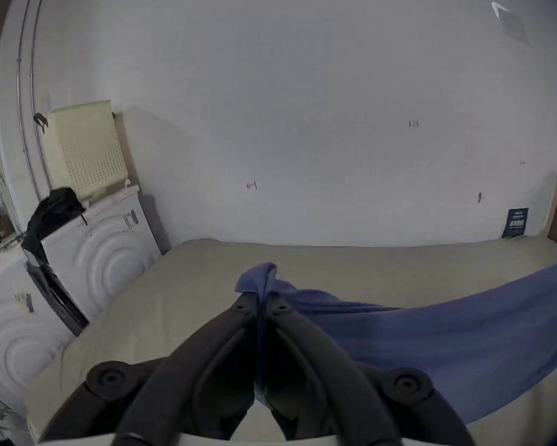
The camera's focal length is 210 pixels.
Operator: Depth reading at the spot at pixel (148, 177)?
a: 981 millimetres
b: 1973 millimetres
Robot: a
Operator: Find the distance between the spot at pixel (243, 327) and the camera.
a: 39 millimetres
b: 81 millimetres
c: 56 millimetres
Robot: b
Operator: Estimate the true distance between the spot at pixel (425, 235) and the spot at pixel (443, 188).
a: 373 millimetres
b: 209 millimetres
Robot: b
